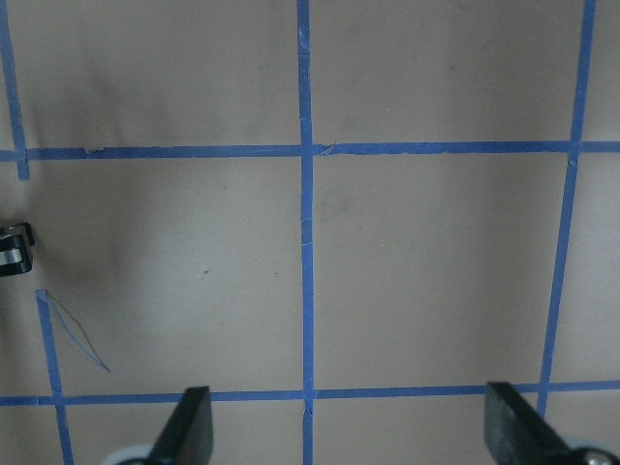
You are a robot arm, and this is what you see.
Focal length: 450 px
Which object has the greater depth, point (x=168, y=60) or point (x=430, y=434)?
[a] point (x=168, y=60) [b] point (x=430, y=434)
[b]
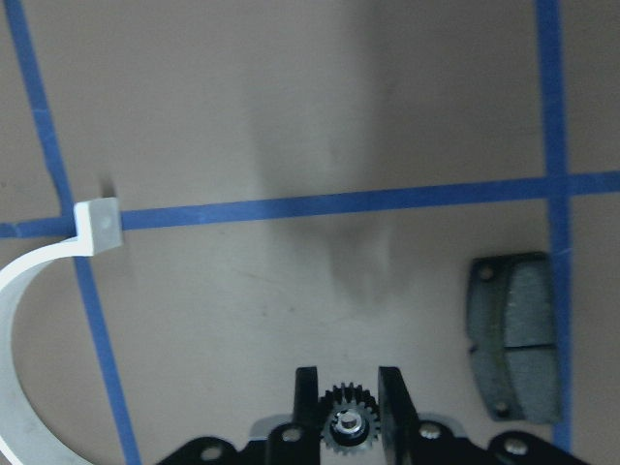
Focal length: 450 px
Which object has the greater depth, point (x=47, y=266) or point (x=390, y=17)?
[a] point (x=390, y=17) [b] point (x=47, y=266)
[b]
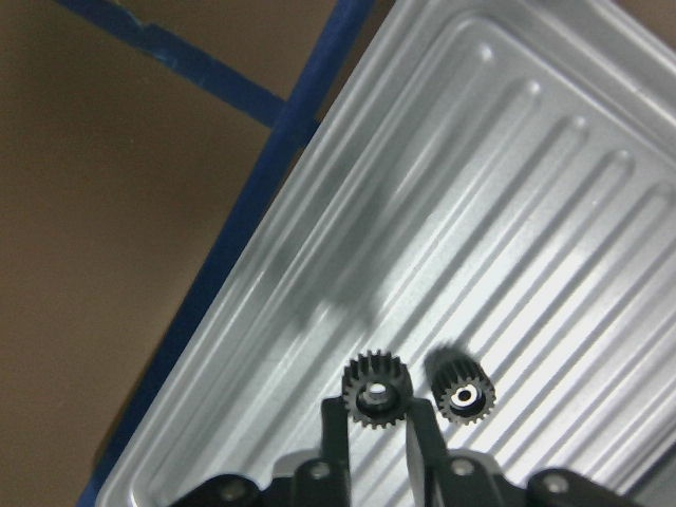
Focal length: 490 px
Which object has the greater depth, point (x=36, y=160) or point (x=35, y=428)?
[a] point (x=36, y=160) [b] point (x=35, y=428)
[b]
